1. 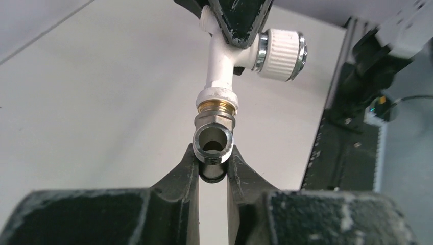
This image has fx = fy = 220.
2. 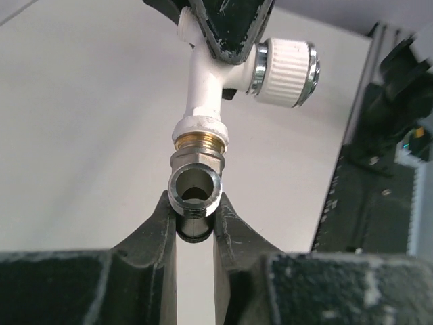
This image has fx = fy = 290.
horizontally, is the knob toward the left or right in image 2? Right.
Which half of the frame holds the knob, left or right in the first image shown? Right.
